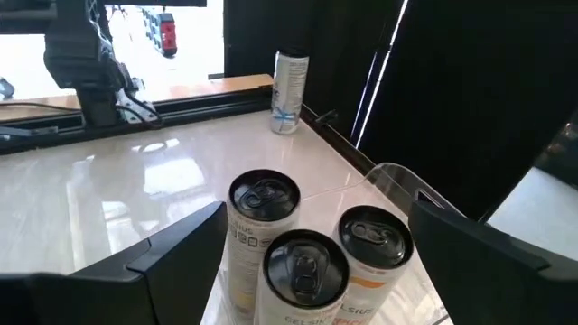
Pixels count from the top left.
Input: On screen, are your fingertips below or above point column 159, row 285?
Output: above
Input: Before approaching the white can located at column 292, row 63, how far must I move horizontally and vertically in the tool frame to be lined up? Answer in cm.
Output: left by 1.5 centimeters / up by 3.9 centimeters
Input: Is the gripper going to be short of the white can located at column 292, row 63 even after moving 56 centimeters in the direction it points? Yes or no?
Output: no
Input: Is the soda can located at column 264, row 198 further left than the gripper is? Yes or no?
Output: yes
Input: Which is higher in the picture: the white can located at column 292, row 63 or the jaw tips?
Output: the white can located at column 292, row 63
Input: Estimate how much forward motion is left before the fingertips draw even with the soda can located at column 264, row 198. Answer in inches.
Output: 4.0 inches
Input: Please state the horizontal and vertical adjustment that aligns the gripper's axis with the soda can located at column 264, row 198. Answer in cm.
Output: left by 3.3 centimeters / down by 4.7 centimeters
